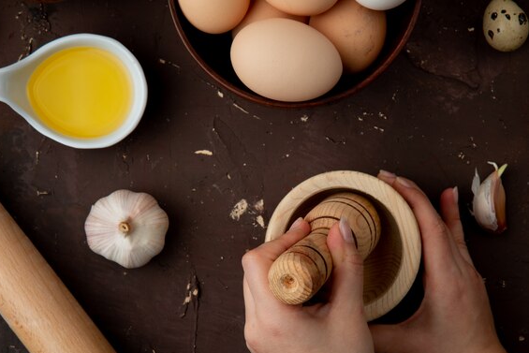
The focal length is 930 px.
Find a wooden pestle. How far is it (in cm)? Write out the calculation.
Pixel: (315, 251)
Opposite edges: (275, 295), (367, 198)
Apparent size = sqrt((367 - 275)^2 + (295 - 198)^2) = 134 px
Physical size ≈ 6.7 cm
Depth = focal length * physical size / apparent size = 930 * 6.7 / 134 = 46.5 cm
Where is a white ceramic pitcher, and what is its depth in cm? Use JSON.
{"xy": [24, 67], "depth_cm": 58.9}
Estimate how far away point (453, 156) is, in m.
0.61
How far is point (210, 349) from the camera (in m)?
0.62
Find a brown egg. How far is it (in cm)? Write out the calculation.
Pixel: (285, 60)
Opposite edges: (231, 47), (341, 73)
Apparent size = sqrt((341 - 231)^2 + (73 - 47)^2) = 113 px
Physical size ≈ 6.3 cm
Depth = focal length * physical size / apparent size = 930 * 6.3 / 113 = 51.8 cm
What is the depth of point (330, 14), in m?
0.54
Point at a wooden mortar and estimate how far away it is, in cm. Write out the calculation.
Pixel: (367, 231)
Opposite edges: (268, 227), (419, 248)
Apparent size = sqrt((419 - 268)^2 + (248 - 227)^2) = 152 px
Physical size ≈ 8.6 cm
Depth = focal length * physical size / apparent size = 930 * 8.6 / 152 = 52.6 cm
